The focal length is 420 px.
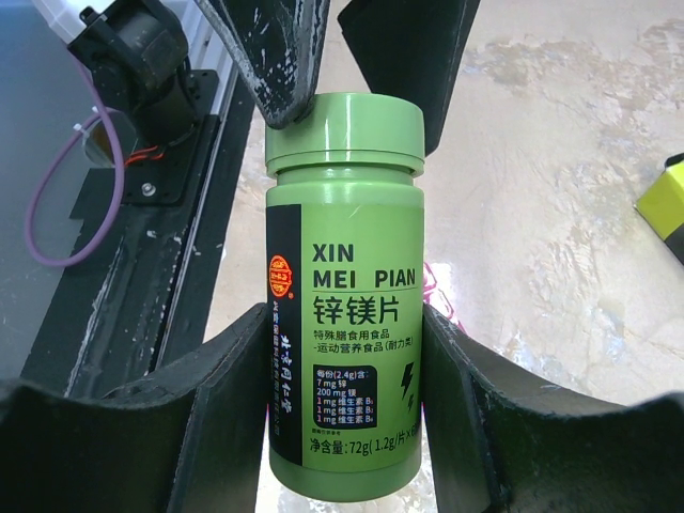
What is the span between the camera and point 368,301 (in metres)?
0.110

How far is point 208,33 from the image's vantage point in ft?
1.836

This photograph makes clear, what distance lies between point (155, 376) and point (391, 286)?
2.38 inches

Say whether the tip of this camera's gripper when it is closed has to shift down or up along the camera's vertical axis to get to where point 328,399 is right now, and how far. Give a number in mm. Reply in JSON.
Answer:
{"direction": "down", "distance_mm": 18}

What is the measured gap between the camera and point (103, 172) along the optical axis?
0.452m

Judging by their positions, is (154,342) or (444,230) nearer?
(154,342)

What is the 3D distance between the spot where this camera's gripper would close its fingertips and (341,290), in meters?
0.042

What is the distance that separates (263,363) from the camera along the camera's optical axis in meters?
0.123

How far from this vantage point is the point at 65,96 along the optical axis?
20.22 inches

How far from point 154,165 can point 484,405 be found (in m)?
0.457

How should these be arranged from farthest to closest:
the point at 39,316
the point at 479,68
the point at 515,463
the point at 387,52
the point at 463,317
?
the point at 479,68 → the point at 39,316 → the point at 463,317 → the point at 387,52 → the point at 515,463

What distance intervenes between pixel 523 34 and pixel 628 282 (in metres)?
0.342

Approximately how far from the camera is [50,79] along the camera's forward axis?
530 millimetres

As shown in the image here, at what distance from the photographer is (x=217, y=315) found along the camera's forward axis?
374mm

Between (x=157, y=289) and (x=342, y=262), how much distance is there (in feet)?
1.082

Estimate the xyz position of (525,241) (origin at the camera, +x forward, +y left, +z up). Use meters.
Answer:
(0.386, -0.161, 0.020)

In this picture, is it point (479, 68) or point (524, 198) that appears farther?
point (479, 68)

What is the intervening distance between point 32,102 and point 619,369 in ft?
2.273

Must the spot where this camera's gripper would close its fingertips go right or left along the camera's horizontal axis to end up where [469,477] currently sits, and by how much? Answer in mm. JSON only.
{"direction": "right", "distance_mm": 26}

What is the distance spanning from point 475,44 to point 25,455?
0.588 meters

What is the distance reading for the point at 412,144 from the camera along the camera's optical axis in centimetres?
11.8

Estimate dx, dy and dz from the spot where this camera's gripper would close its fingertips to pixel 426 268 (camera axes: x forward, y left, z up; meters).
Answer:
(0.229, -0.070, 0.013)

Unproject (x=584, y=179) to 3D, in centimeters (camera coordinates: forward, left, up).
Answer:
(41.2, -23.1, 8.3)

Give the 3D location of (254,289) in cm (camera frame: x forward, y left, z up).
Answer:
(38.4, 8.7, -2.4)

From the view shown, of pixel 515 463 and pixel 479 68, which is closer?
pixel 515 463

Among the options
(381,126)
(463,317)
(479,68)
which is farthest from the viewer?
(479,68)

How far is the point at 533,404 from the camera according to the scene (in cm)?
6.6
